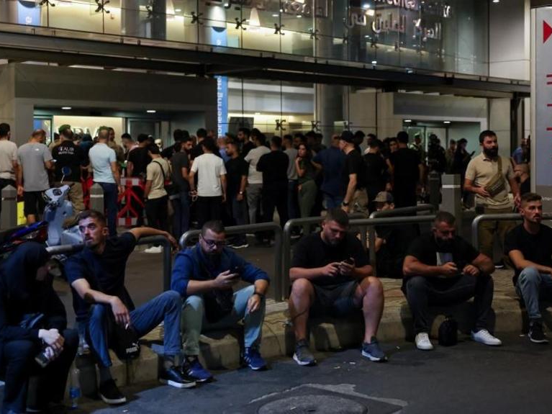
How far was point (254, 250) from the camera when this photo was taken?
44.2ft

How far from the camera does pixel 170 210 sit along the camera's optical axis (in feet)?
50.5

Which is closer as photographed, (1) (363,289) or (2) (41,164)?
(1) (363,289)

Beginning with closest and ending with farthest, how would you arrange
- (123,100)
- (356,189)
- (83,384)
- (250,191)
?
(83,384) < (356,189) < (250,191) < (123,100)

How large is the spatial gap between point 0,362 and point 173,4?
14276mm

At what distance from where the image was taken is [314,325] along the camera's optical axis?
28.6 ft

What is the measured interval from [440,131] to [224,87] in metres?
11.4

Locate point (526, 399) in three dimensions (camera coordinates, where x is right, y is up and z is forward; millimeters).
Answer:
(1858, -1432, 6986)

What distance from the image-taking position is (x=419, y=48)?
27.1m

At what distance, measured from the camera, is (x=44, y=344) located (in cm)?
626

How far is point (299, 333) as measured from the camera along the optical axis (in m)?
8.22

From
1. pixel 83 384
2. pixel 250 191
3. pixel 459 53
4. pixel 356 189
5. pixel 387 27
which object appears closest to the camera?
pixel 83 384

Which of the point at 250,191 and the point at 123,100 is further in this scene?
the point at 123,100

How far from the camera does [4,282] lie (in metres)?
6.40

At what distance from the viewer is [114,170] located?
14.5 meters

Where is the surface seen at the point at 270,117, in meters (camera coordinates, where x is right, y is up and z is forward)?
(-0.13, 2.30, 24.11)

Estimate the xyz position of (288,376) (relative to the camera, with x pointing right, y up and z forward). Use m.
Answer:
(0.10, -1.41, 7.79)

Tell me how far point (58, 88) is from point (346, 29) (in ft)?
27.4

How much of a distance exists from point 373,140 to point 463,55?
16.9 meters

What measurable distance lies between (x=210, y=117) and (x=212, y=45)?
2.83 meters

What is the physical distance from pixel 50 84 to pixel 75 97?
67 centimetres

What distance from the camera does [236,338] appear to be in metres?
8.17

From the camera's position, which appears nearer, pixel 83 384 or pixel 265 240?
pixel 83 384
